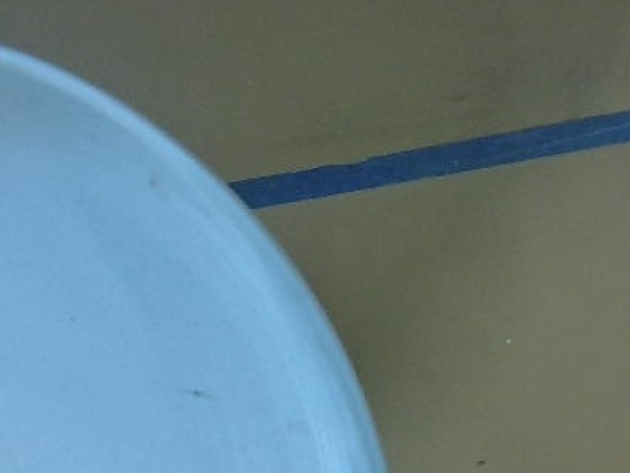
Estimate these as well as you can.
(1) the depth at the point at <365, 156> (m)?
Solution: It's 0.254 m away.
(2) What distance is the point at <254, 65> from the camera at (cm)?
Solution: Estimated at 24.9 cm.
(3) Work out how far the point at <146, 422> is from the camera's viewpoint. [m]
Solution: It's about 0.177 m away.
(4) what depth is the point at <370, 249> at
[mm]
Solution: Roughly 261 mm.
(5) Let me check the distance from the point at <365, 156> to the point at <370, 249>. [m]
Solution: Roughly 0.030 m in a straight line.
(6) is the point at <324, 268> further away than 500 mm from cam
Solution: No
